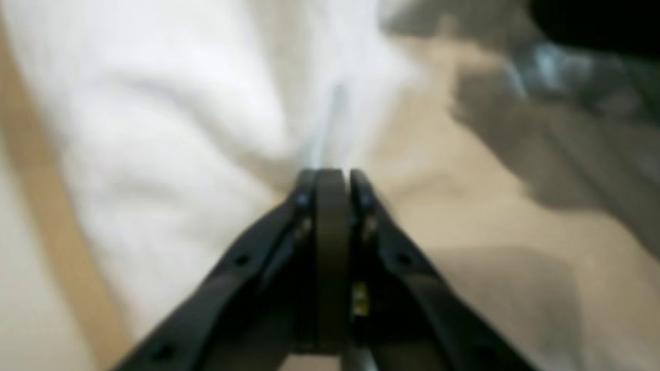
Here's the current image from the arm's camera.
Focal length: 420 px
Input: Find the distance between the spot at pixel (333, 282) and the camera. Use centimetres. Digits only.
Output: 9.8
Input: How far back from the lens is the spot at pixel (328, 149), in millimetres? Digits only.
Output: 130
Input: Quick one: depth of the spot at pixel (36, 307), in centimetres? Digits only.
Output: 11.8
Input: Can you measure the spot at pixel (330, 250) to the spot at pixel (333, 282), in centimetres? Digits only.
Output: 0.8
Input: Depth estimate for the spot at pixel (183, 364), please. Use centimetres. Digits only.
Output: 5.9
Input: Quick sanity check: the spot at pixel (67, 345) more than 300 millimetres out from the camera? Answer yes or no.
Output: No
